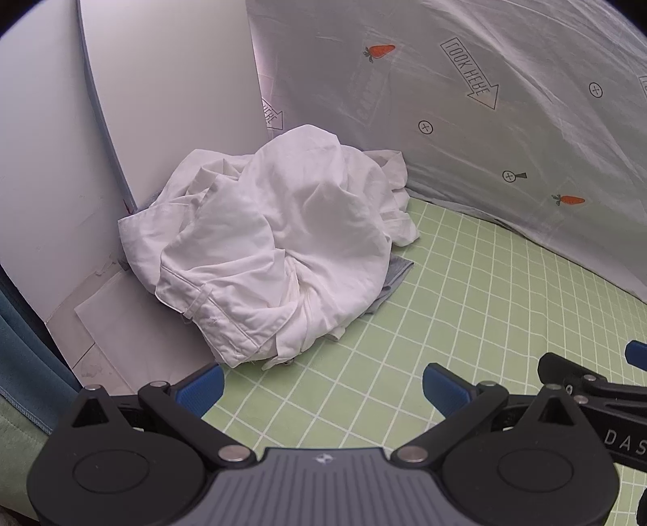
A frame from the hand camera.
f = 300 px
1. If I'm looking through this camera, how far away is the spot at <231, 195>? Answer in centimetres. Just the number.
30.7
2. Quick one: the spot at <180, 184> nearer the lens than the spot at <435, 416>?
No
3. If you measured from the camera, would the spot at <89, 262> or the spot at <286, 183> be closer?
spot at <286, 183>
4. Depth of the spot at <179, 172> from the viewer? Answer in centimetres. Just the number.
45.4
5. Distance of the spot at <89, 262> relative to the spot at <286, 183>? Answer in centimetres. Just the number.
41.9
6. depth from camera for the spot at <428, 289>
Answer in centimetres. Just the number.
42.3
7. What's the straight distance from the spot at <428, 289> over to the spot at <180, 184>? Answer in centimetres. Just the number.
42.7
